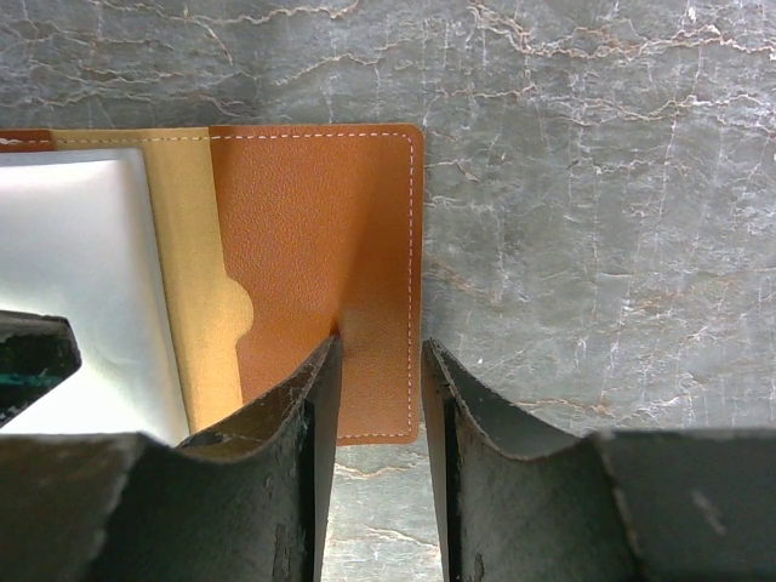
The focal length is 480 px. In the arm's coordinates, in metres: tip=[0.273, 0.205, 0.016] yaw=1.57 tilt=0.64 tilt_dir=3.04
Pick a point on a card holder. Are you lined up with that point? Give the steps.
Card holder: pixel (289, 227)
Where the gripper would land if lowered vertically: (377, 342)
Offset right in the picture: about -0.026 m
Offset up in the picture: about 0.038 m
Picture right, in the arm's axes = (cos(yaw), sin(yaw)) = (cos(1.57), sin(1.57)) = (0.001, 1.000)
Picture up, in the arm's axes = (-sin(yaw), cos(yaw)) = (-1.000, 0.001)
Move = offset right * picture right + offset up * picture up = -0.026 * (0.001, 1.000) + 0.038 * (-1.000, 0.001) = (-0.038, -0.026) m
New position = tip + move = (0.273, 0.205) + (-0.038, -0.026) = (0.235, 0.179) m
Distance to move = sqrt((-0.038)^2 + (-0.026)^2) = 0.046 m
Lined up (within 0.02 m)? 0.046 >= 0.02, so no
